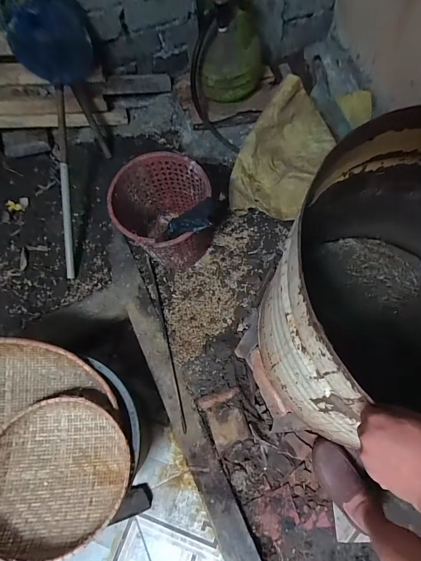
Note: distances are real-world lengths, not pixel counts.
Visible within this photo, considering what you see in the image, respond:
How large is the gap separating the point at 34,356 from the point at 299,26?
1.477 metres

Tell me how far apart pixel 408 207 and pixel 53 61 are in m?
1.113

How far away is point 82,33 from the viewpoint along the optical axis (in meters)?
1.099

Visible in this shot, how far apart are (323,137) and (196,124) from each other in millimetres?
493

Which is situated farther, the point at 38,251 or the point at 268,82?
the point at 268,82

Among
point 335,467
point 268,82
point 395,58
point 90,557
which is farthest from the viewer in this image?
point 268,82

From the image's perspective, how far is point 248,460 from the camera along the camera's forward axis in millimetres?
863

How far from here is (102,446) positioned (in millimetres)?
810

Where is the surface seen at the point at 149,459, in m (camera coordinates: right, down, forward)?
(-0.204, 0.607, 1.004)

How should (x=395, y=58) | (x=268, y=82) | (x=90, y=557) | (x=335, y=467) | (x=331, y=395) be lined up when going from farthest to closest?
(x=268, y=82)
(x=395, y=58)
(x=90, y=557)
(x=335, y=467)
(x=331, y=395)

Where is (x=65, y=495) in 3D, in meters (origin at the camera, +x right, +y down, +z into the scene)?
(-0.363, 0.544, 0.754)

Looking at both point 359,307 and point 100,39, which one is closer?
point 359,307

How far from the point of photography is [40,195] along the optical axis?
127.1cm

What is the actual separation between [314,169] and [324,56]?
0.466 m

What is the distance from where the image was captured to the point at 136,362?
3.922 feet

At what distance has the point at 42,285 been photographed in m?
1.146

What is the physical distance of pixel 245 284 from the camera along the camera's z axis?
108.1 centimetres

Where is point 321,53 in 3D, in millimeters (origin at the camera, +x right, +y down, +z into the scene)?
(444, -873, 1353)

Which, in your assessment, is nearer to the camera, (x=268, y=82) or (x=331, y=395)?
(x=331, y=395)

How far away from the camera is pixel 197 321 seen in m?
1.035

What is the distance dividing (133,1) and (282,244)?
875mm

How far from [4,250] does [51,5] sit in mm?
740

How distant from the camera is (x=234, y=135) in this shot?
1.277m
